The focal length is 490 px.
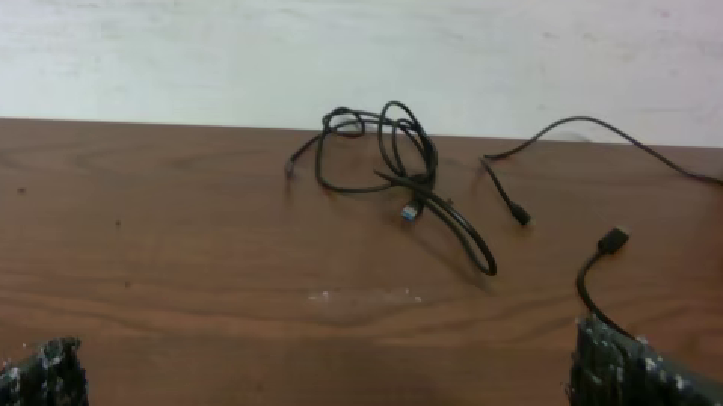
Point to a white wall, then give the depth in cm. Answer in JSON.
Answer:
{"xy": [287, 11], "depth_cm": 53.8}

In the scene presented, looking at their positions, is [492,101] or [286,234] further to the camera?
[492,101]

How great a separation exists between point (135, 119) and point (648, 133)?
2.134 ft

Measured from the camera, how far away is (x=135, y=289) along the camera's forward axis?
342mm

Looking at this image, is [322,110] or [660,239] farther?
[322,110]

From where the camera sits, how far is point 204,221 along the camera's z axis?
0.42 metres

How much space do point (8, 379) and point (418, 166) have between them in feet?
1.64

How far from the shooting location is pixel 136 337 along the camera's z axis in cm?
30.6

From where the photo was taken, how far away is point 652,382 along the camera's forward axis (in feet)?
0.25

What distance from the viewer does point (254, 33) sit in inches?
21.50

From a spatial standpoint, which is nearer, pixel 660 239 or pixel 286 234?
pixel 286 234

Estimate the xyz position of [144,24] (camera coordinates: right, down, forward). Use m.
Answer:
(-0.243, -0.200, 0.526)

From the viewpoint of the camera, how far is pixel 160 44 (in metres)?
0.54

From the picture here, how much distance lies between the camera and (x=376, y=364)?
310 millimetres

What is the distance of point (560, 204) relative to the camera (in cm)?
51.2

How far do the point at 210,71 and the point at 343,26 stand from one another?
0.16 metres

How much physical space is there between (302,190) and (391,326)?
190mm

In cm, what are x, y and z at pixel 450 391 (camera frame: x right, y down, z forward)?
(5.3, 11.3, 29.9)

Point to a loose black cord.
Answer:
[613,239]
